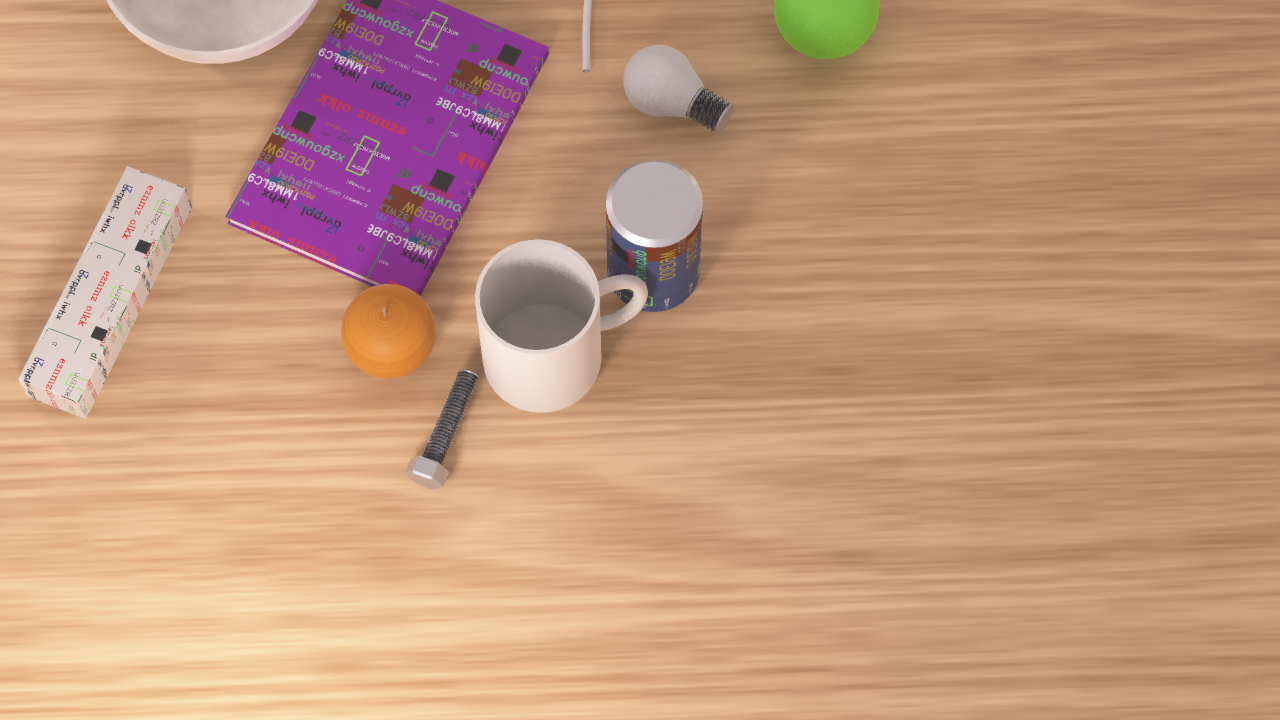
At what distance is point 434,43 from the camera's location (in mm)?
2223

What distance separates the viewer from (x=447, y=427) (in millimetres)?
2106

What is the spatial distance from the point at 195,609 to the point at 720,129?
50.7cm

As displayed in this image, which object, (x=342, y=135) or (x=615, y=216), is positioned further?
(x=342, y=135)

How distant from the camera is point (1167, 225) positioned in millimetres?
2184

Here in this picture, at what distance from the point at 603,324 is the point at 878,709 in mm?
329

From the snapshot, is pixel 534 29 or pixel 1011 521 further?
pixel 534 29

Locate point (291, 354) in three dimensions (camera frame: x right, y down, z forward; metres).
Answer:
(-0.246, -0.004, 2.146)

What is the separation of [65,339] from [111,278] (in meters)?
0.055

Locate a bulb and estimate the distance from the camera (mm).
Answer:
(673,88), 2175 mm

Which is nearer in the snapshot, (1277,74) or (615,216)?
(615,216)

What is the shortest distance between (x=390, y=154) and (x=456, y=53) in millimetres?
94

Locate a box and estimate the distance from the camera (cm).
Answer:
(105, 292), 212.5 cm

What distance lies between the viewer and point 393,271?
2.155m

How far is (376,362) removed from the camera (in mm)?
2096

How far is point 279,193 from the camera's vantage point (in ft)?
7.145

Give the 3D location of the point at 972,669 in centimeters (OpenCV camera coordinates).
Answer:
(22.6, 21.0, 206.1)

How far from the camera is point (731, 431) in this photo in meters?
2.125

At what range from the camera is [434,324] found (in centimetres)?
211.6
